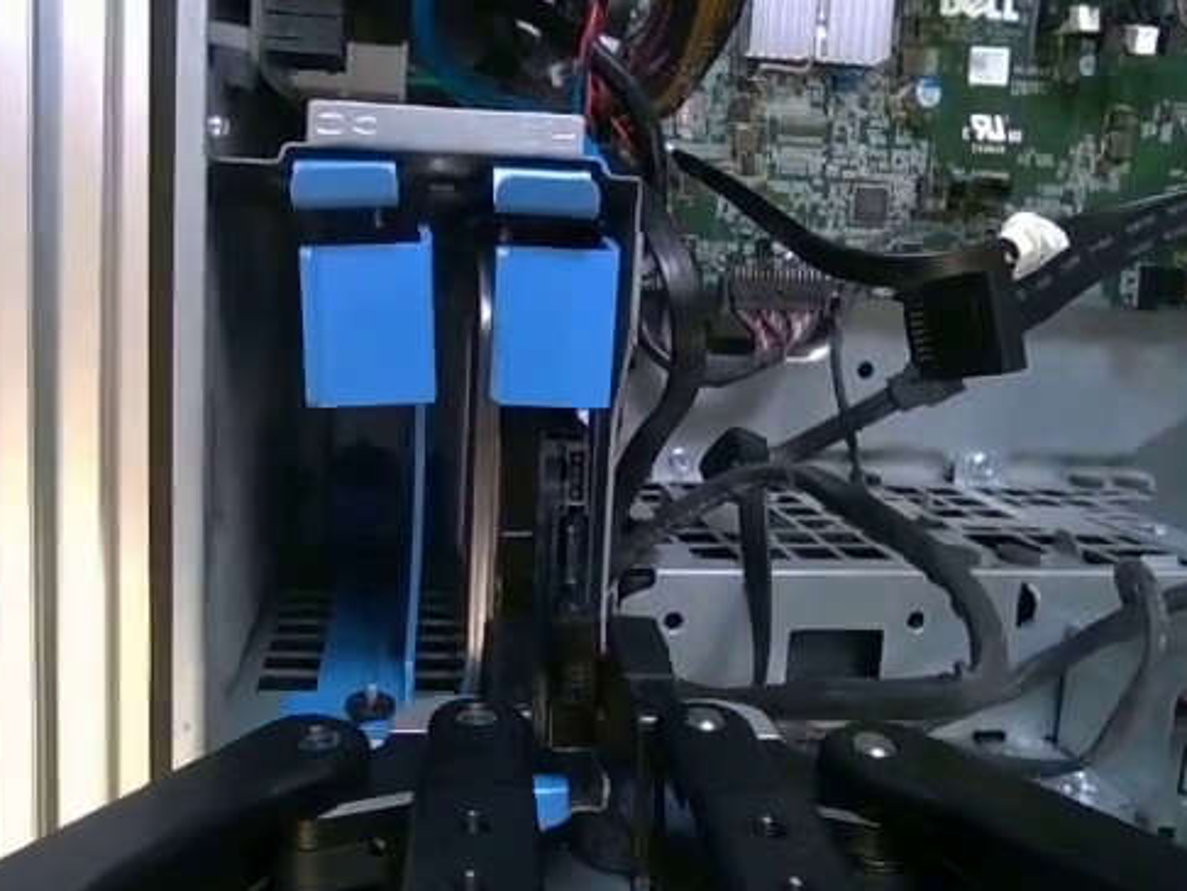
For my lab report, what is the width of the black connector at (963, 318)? About 1.4 cm.
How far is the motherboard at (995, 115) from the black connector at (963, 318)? Estimated: 21.0 cm.
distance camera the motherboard It's about 30.0 cm away.
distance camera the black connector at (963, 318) Looks like 12.7 cm.
